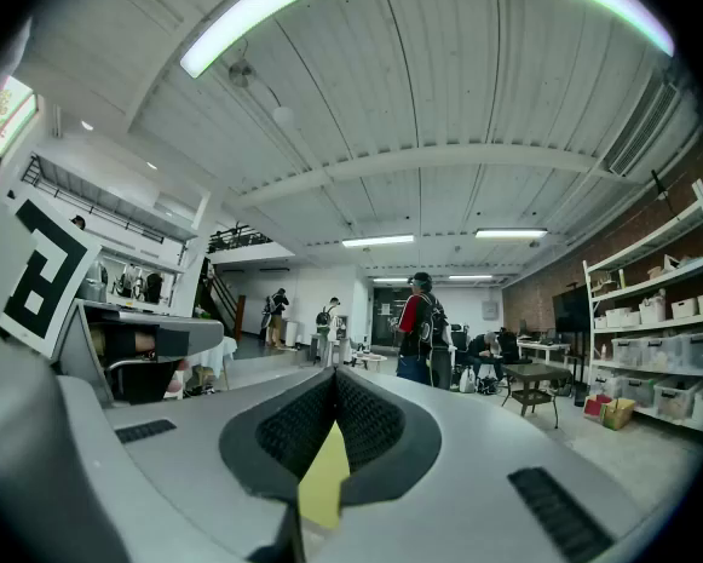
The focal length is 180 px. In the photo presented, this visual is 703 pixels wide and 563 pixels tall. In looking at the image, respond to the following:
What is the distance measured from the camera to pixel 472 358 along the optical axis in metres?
3.010

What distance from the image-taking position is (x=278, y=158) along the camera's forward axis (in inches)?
72.24

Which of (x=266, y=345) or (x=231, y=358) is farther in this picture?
(x=266, y=345)

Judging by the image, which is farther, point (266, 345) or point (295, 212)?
point (266, 345)

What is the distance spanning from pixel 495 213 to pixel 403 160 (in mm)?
1948

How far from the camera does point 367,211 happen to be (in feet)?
9.383

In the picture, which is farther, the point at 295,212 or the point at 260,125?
the point at 295,212

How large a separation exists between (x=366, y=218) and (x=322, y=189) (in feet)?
3.160

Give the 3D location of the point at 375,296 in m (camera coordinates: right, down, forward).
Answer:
(0.826, 0.495, 6.204)

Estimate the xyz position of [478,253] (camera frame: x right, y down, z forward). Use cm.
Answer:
(306.8, -65.7, 394.2)

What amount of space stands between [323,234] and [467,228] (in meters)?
2.815

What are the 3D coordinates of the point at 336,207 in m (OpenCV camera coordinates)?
(-0.225, -1.189, 2.807)

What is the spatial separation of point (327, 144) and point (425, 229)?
7.552 feet

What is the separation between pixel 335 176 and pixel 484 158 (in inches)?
62.92

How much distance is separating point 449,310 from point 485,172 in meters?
4.705

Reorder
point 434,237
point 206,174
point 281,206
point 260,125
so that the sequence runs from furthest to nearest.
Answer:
point 434,237
point 281,206
point 206,174
point 260,125

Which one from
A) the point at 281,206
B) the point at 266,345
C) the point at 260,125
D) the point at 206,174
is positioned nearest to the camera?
the point at 260,125

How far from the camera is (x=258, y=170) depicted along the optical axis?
199.6 centimetres

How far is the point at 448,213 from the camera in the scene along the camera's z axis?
268.4 centimetres

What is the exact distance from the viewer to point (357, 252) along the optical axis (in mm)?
4572

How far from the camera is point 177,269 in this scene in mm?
1356

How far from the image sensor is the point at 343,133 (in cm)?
153.7

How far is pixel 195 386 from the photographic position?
1622 millimetres
